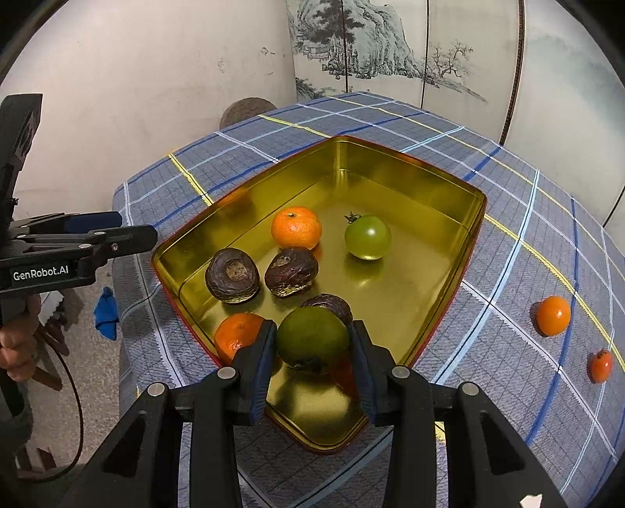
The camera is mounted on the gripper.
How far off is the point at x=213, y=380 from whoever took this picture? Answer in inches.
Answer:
About 2.8 inches.
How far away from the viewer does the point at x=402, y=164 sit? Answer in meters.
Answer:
About 0.219 meters.
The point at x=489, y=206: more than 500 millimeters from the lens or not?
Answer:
No.
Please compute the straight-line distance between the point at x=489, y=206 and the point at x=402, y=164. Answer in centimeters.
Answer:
About 13.4 centimeters.
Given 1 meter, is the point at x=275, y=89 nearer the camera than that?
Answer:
No.
